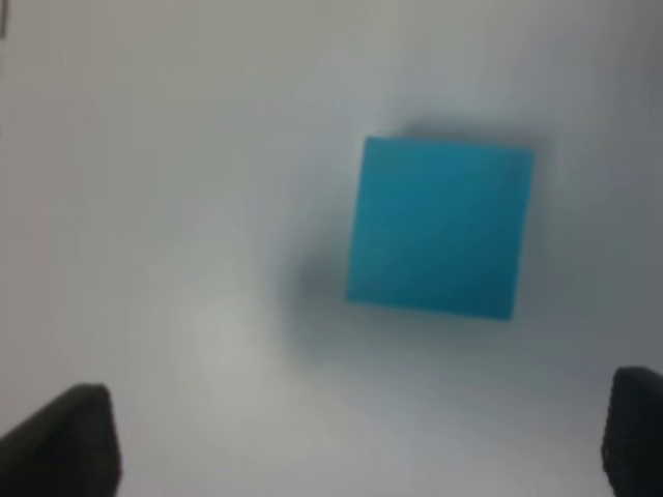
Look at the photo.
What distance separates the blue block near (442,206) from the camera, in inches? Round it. ~6in
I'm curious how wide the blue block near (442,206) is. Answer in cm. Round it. ~4cm
